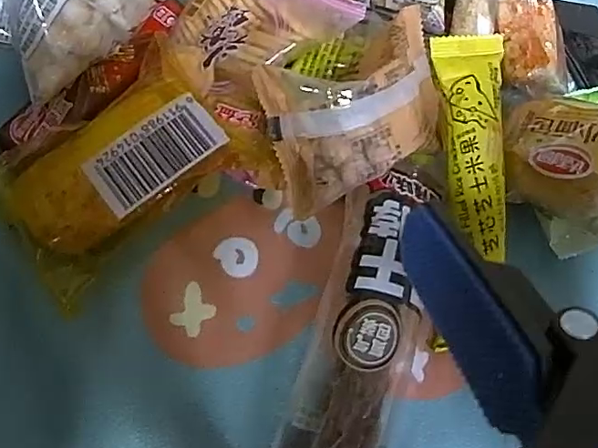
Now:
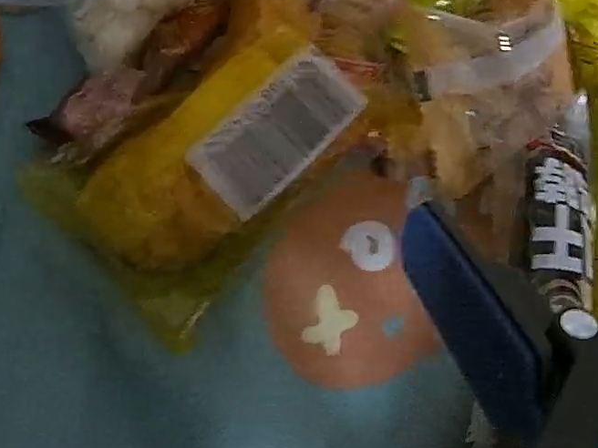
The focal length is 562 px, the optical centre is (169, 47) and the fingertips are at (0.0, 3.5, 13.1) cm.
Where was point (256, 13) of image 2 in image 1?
[159, 64]
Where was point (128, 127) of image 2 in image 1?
[48, 144]
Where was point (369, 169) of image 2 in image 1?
[251, 197]
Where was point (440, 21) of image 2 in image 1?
[298, 81]
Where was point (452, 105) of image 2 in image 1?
[301, 146]
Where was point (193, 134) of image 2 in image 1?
[89, 152]
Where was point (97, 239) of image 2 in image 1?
[18, 226]
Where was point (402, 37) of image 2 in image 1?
[268, 91]
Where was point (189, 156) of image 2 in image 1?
[83, 168]
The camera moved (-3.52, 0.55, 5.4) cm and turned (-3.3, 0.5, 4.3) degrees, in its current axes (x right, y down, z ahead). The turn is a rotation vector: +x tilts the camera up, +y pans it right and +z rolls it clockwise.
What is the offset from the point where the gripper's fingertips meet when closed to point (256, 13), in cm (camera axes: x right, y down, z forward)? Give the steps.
Match in image 1: (159, 64)
Lens distortion: small
Without the rotation = (159, 64) rotated by (3.3, -0.5, -4.3) degrees = (154, 33)
Disparity in x = 154 - 256 = -102 px
Pixels from centre = 154 - 169 = -15 px
Depth = (focal length · move right - pixels from centre · move ahead) / disparity = (562 · (-3.52) - (-15) · 5.4) / (-102) = (-1978.24 - (-81)) / (-102) = -1897.24 / (-102) = 18.6 cm
Right of the camera = (x - centre x) · depth / focal length = (256 - 169) · 18.6 / 562 = 2.9 cm
Down from the camera = (y - centre y) · depth / focal length = (13 - 47) · 18.6 / 562 = -1.1 cm
From the fingertips = (right, down, depth) - fingertips = (2.9, -1.1, 18.6) - (0.0, 3.5, 13.1) = (2.9, -4.6, 5.5) cm
Would closing now pinch that exact spot? no
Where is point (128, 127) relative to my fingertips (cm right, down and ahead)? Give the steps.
Match in image 1: (48, 144)
Lens distortion: small
Without the rotation = (48, 144) rotated by (3.3, -0.5, -4.3) degrees = (50, 120)
Disparity in x = 50 - 128 = -78 px
Pixels from centre = 50 - 169 = -119 px
Depth = (focal length · move right - pixels from centre · move ahead) / disparity = (562 · (-3.52) - (-119) · 5.4) / (-78) = (-1978.24 - (-642.6)) / (-78) = -1335.64 / (-78) = 17.1 cm
Right of the camera = (x - centre x) · depth / focal length = (128 - 169) · 17.1 / 562 = -1.2 cm
Down from the camera = (y - centre y) · depth / focal length = (127 - 47) · 17.1 / 562 = 2.4 cm
From the fingertips = (right, down, depth) - fingertips = (-1.2, 2.4, 17.1) - (0.0, 3.5, 13.1) = (-1.2, -1.1, 4.0) cm
Would closing now pinch that exact spot? no
